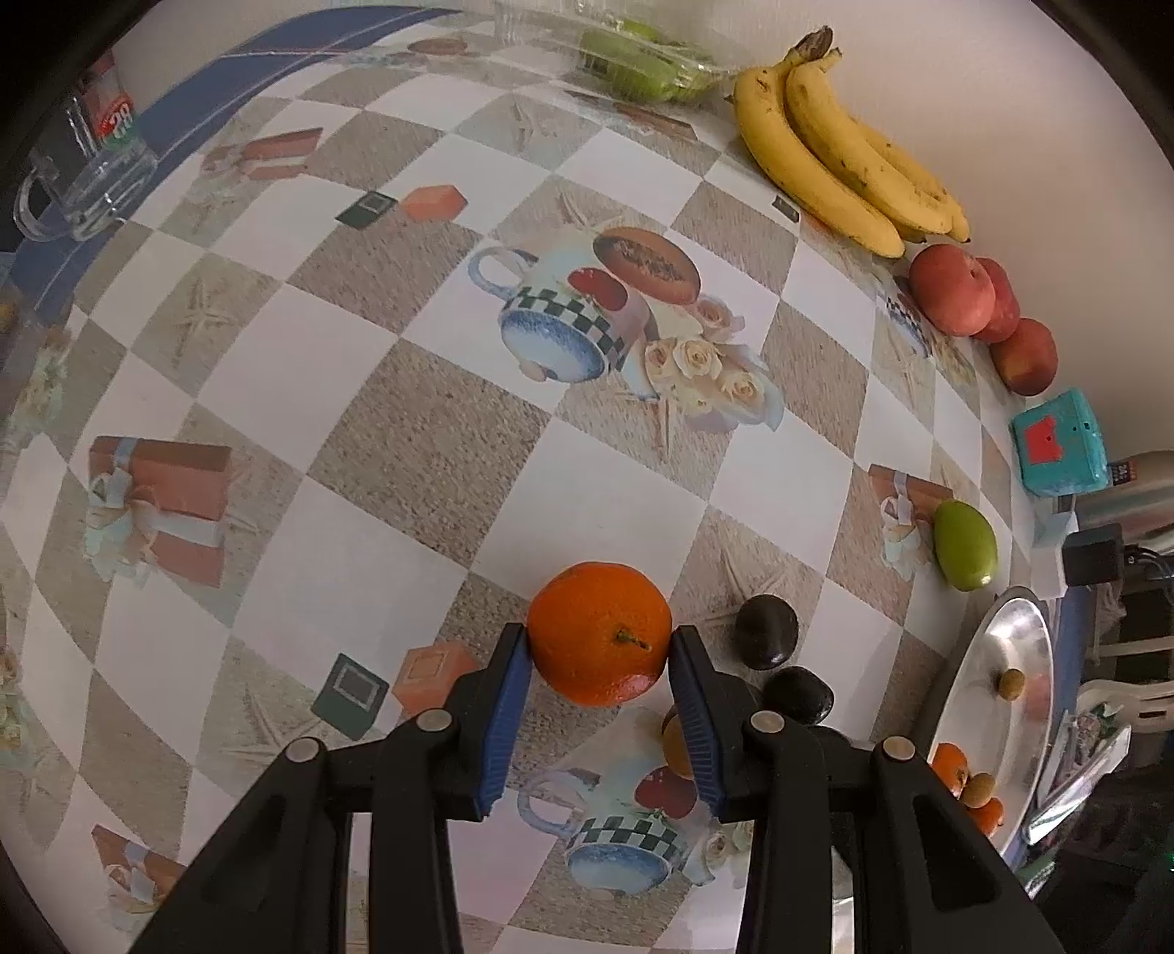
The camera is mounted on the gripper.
[request] What does the orange located at <599, 632> measure across?
1) 0.8 cm 2) 3.6 cm 3) 1.7 cm 4) 7.9 cm
[reply] 2) 3.6 cm
[request] Which is the far one, the orange located at <599, 632> or the green mango located at <964, 545>?
1) the orange 2) the green mango
[reply] 2) the green mango
